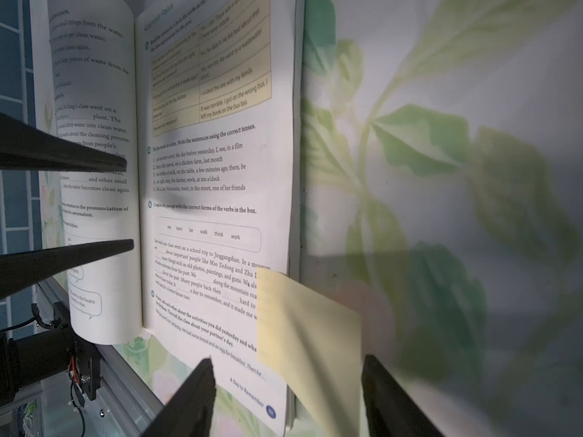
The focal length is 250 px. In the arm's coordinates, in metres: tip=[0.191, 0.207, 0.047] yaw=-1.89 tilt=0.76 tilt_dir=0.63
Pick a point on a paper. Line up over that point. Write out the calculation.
Paper: pixel (306, 332)
Where the gripper would land: (317, 334)
Offset right in the picture ~ -0.006 m
Offset up in the picture ~ -0.001 m
Picture right, in the arm's axes = (cos(yaw), sin(yaw)) = (cos(-1.89), sin(-1.89)) = (-0.314, -0.949)
Picture up, in the arm's axes = (-sin(yaw), cos(yaw)) = (0.949, -0.314)
Move = offset right * picture right + offset up * picture up = -0.006 * (-0.314, -0.949) + (-0.001) * (0.949, -0.314) = (0.001, 0.006) m
Goal = tip + move = (0.191, 0.207) + (0.001, 0.006) = (0.192, 0.213) m
Distance to move = sqrt(0.001**2 + 0.006**2) = 0.006 m
Lined up to begin with (within 0.02 m)? 0.006 < 0.02, so yes
